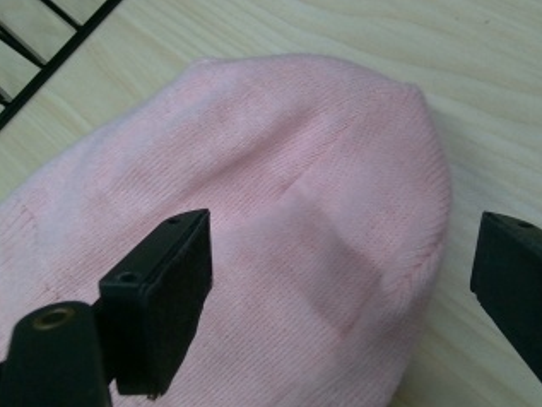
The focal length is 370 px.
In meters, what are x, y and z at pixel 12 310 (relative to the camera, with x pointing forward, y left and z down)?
(0.166, 0.107, 0.045)

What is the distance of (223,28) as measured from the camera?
210 millimetres

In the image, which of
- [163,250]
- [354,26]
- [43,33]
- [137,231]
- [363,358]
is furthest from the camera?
[43,33]

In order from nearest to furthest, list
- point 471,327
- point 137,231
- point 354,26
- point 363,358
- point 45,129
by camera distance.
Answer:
point 363,358, point 471,327, point 137,231, point 354,26, point 45,129

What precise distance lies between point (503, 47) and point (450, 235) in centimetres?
9.3

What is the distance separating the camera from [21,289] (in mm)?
167

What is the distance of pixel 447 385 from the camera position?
5.39 inches

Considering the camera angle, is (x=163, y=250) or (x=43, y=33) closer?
(x=163, y=250)

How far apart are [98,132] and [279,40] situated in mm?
101

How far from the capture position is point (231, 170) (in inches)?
6.06

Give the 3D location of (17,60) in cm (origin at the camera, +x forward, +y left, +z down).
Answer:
(24.6, 15.7, -8.9)

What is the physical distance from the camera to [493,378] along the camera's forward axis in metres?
0.133

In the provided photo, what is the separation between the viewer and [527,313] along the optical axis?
7.3 centimetres

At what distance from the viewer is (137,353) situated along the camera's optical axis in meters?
0.068

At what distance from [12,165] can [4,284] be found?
3.31 inches

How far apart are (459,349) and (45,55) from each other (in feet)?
0.911

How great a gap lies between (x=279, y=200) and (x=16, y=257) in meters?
0.121

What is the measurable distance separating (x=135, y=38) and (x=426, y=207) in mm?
196

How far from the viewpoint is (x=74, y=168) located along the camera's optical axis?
6.81 inches

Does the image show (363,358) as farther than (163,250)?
Yes

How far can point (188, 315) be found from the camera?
8.4 centimetres

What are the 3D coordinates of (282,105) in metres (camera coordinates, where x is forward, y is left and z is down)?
(0.144, -0.005, -0.038)

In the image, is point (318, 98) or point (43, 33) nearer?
point (318, 98)
